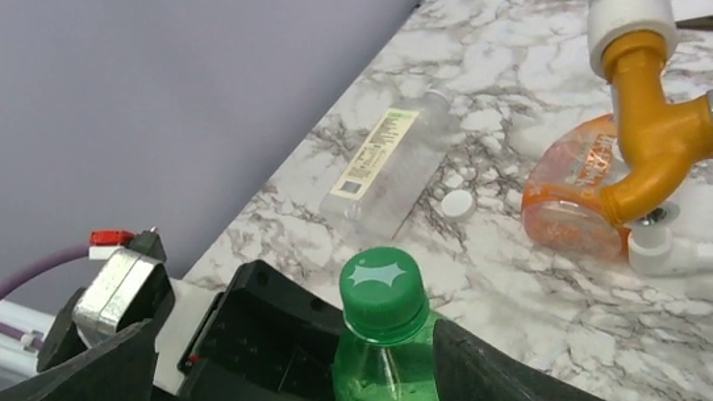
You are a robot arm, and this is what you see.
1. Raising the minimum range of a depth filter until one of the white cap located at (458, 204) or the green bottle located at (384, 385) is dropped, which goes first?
the green bottle
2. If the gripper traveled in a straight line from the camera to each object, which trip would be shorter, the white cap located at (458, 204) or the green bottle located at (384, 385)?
the green bottle
